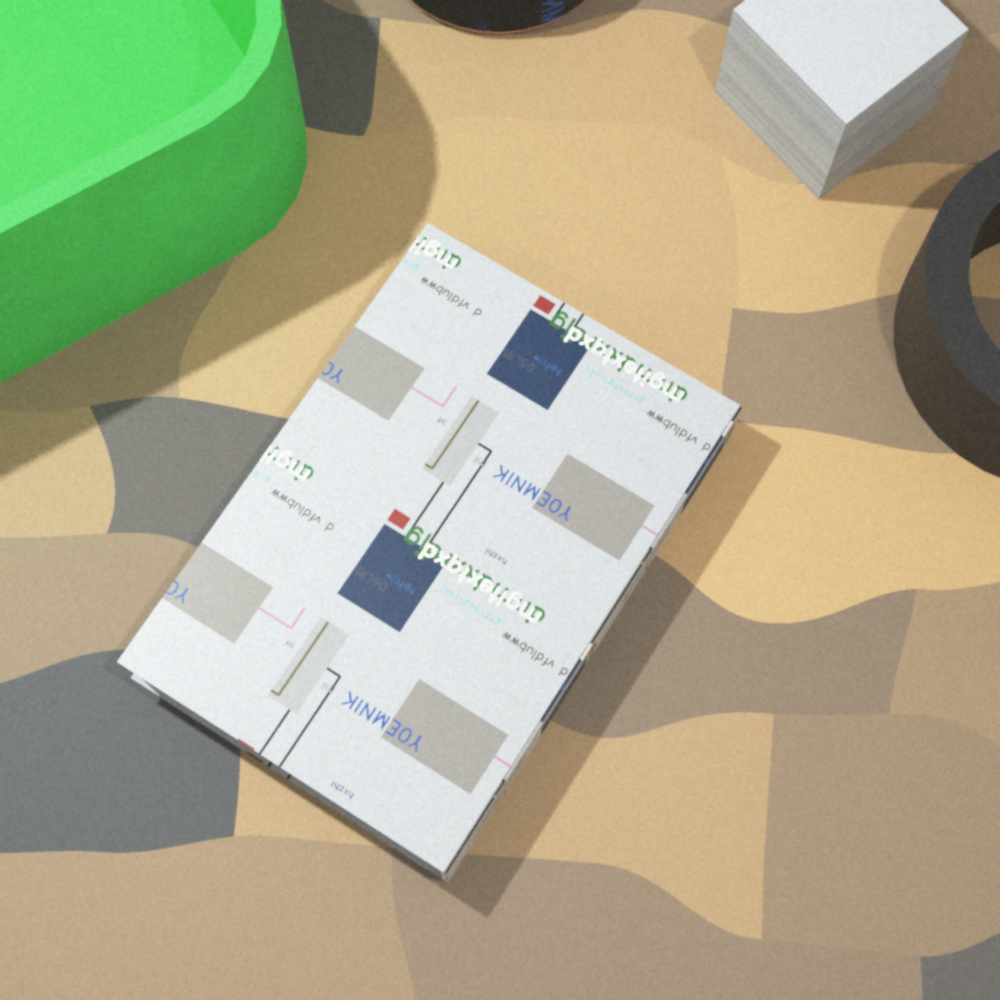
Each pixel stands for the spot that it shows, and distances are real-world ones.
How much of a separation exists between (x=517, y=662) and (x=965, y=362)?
6.39 inches

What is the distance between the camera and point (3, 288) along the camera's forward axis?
1.881ft

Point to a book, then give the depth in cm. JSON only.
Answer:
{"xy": [433, 549], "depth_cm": 58.4}

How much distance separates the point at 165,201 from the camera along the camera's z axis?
1.908 ft

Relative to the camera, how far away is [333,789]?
0.562 m

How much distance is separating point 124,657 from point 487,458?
126 mm

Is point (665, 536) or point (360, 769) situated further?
point (665, 536)

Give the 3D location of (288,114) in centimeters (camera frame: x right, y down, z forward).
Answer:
(-6.7, -12.1, 60.3)

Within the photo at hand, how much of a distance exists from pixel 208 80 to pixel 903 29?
0.233 m

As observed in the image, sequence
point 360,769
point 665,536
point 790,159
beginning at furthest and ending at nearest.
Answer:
1. point 790,159
2. point 665,536
3. point 360,769

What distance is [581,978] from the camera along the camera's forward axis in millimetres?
570

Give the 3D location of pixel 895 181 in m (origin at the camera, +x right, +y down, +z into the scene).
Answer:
(0.134, -0.108, 0.648)

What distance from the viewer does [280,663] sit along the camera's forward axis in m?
0.573

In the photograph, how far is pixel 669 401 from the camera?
23.58 inches

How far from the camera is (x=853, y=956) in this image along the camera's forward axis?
0.572m

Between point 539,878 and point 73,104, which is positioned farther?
point 73,104

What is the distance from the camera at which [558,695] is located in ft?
1.877

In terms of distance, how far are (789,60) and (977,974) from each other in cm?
28.6
